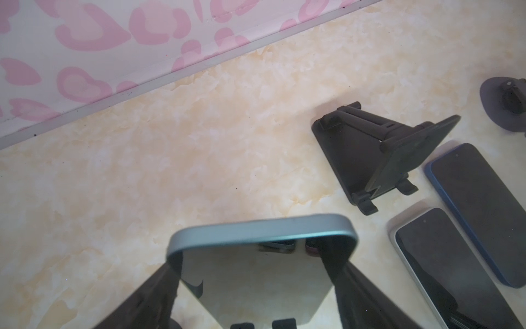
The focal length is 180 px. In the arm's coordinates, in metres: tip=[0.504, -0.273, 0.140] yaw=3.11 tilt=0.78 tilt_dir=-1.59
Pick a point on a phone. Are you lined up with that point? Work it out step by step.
Phone: at (262, 230)
Spot straight below the gripper: (255, 247)
Offset right in the image ≈ 0.003 m
Offset up in the image ≈ 0.018 m
Image right, in the arm's axes = (cos(yaw), sin(yaw)) = (cos(3.11), sin(3.11)) = (-1.000, 0.032)
Image up, in the arm's axes = (-sin(yaw), cos(yaw)) = (-0.032, -1.000)
Move = offset right × image right + offset up × image up = 0.003 × (-1.000, 0.032) + 0.018 × (-0.032, -1.000) = (-0.004, -0.018) m
Goal = tip + move = (0.504, -0.273) + (-0.004, -0.018) = (0.500, -0.291) m
Distance to move = √((-0.004)² + (-0.018)²) = 0.018 m
Lined up (within 0.02 m)? 0.018 < 0.02, so yes
